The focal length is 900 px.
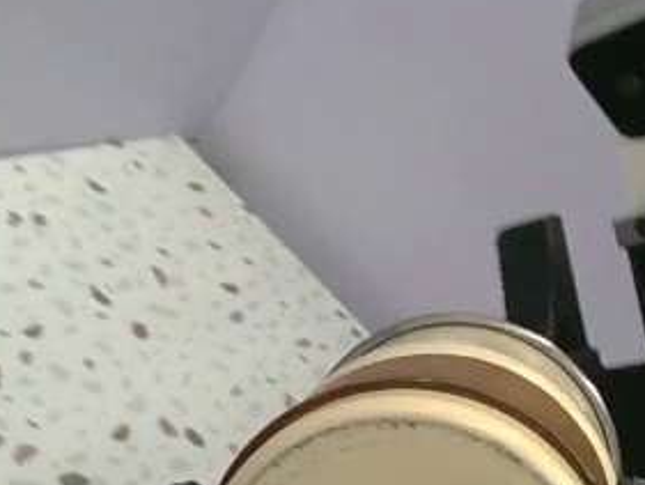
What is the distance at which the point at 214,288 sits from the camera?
885 millimetres

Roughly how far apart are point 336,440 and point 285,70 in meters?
0.920

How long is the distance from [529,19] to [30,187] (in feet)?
1.579

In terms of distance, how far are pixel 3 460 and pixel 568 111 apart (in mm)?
570

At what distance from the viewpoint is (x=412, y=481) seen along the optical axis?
12.3 cm

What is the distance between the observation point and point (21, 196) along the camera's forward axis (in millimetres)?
840

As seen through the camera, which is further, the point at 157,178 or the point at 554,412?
the point at 157,178

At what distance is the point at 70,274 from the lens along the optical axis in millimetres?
797

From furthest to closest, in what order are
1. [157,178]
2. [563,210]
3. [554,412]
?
1. [157,178]
2. [563,210]
3. [554,412]

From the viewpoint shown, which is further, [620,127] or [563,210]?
[563,210]

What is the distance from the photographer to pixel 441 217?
94.4 cm

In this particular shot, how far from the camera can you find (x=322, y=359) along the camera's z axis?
892mm

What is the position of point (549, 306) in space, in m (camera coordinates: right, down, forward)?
(0.067, 0.019, 0.256)

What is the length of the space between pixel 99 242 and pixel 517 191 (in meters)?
0.399

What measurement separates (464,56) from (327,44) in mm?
160

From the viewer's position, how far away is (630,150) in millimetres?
271

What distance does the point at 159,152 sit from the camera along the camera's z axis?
3.303 ft

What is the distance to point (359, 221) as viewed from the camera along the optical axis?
999 millimetres

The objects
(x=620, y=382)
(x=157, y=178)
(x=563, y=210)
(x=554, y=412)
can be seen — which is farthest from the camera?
(x=157, y=178)

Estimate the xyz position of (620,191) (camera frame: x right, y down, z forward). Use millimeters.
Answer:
(285, -49, 834)

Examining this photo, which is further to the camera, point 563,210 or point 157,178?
point 157,178

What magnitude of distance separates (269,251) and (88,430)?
0.348m

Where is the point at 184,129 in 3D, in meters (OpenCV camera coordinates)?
(-0.150, -0.123, 1.061)
